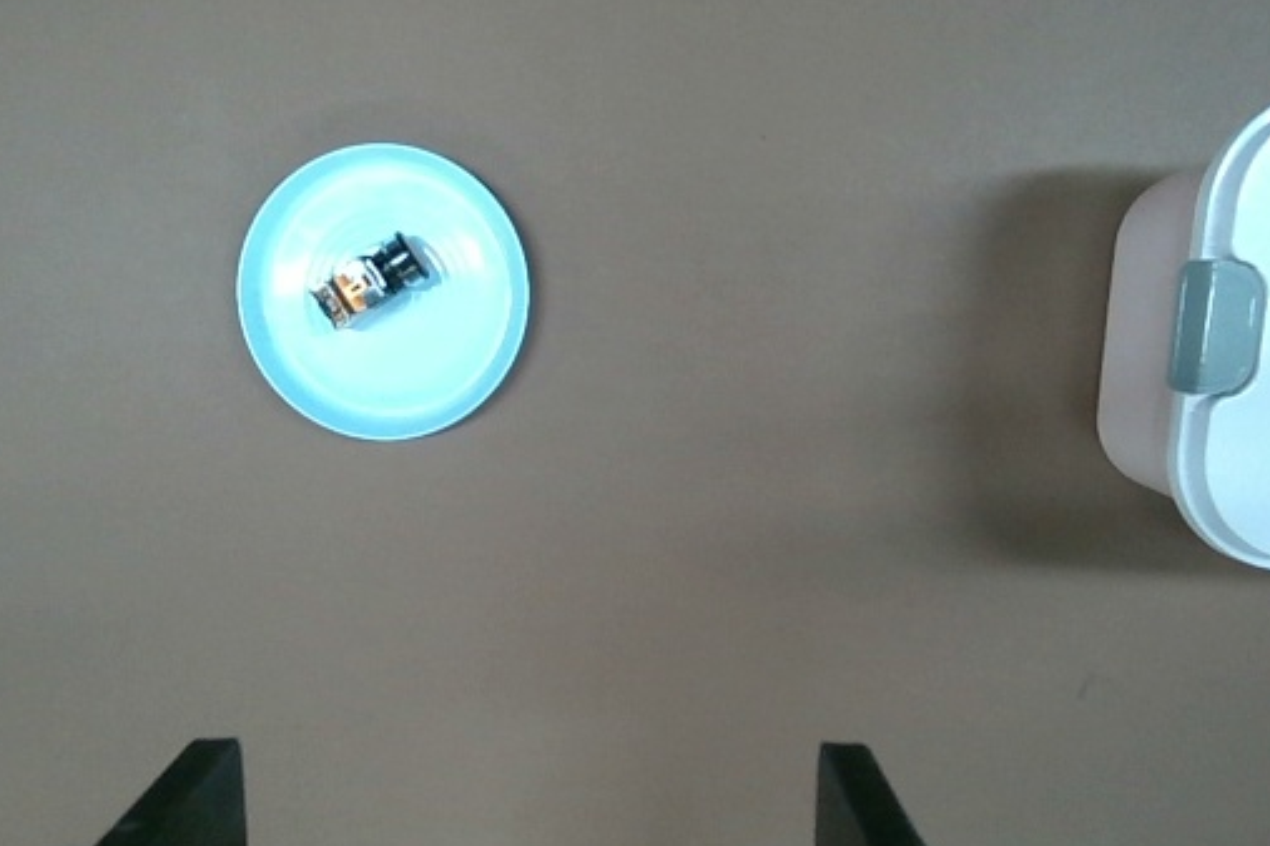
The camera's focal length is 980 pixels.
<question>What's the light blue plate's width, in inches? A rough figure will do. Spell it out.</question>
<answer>Seven inches</answer>
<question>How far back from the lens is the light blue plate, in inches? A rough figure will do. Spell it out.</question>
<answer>Twenty-five inches</answer>
